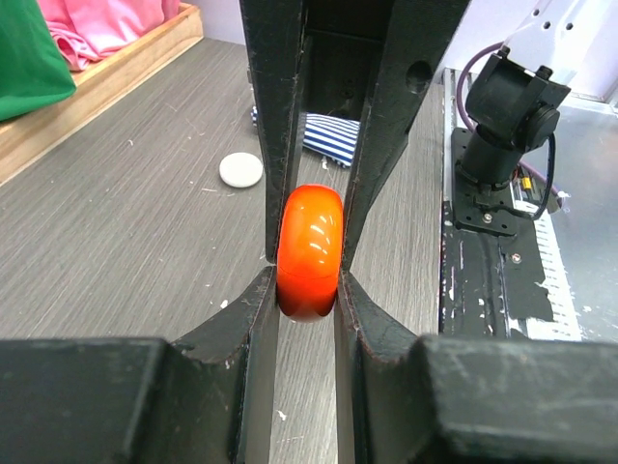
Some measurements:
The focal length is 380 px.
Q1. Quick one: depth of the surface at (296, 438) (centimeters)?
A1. 27.2

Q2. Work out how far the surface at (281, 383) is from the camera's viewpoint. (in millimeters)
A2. 297

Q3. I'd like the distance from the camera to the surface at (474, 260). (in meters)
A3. 0.396

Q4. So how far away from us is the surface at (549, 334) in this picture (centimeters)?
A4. 34.3

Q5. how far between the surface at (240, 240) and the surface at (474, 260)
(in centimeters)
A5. 24.4

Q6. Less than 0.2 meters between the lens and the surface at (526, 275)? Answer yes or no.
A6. No.

